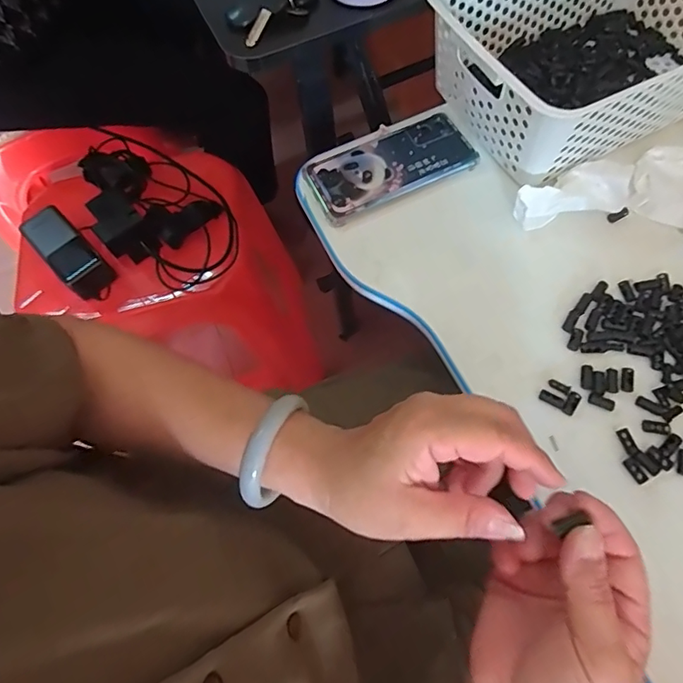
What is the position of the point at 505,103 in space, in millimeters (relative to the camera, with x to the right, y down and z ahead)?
(145, -212, 411)

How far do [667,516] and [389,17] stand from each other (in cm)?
48.4

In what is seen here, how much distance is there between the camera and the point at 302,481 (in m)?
0.299

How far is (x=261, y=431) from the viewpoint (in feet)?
1.035

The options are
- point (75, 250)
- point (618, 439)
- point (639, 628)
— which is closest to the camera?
point (639, 628)

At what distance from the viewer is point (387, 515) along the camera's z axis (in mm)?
272

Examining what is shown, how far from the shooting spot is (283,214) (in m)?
1.083

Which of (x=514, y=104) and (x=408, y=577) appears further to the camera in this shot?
(x=408, y=577)

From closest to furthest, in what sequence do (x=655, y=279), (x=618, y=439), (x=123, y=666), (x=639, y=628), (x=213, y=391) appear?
(x=123, y=666) → (x=639, y=628) → (x=213, y=391) → (x=618, y=439) → (x=655, y=279)

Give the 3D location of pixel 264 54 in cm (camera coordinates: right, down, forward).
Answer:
(-7.1, -26.7, 43.4)

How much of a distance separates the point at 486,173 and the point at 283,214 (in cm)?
68.8

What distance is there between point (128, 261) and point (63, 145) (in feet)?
1.025

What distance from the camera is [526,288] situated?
1.410 ft

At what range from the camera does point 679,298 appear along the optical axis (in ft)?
1.371

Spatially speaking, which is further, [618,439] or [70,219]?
[70,219]

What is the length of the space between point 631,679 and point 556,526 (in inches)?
2.63

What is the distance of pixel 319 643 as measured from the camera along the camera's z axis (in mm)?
347

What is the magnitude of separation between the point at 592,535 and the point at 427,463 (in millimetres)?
87

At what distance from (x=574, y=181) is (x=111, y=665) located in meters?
0.475

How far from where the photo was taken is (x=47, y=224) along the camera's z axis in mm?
686

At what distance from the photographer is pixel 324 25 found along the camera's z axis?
0.444 metres

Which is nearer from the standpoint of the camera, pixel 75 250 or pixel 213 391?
pixel 213 391

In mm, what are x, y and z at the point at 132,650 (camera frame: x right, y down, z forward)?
(-91, 132, 246)
